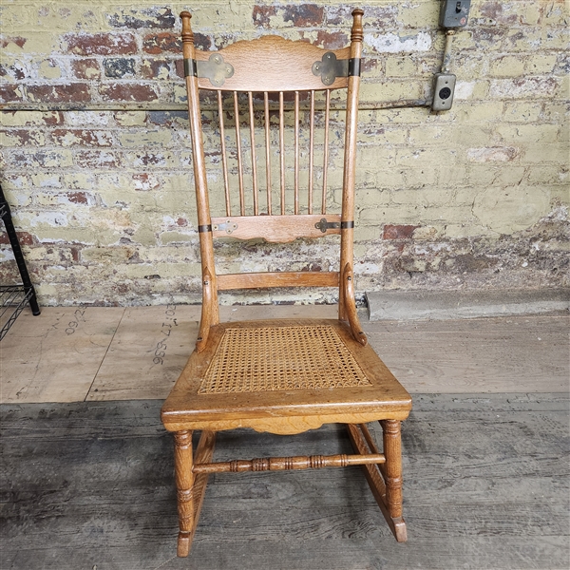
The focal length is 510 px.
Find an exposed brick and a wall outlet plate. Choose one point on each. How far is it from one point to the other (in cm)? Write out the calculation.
Exposed brick: pixel (101, 44), depth ≈ 140.1 cm
Wall outlet plate: pixel (443, 91), depth ≈ 145.4 cm
Gap in the image plane ≈ 95.8 cm
Depth gap = 145.4 − 140.1 = 5.3 cm
Total distance = √(gap in the image plane² + depth gap²) = √(95.8² + 5.3²) = 95.9 cm
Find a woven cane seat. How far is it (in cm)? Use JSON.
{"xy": [282, 360], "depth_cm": 101.7}
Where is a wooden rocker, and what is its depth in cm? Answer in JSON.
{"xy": [279, 215], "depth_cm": 114.8}
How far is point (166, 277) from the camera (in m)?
1.729
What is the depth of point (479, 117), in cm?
151.1
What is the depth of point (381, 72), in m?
1.445
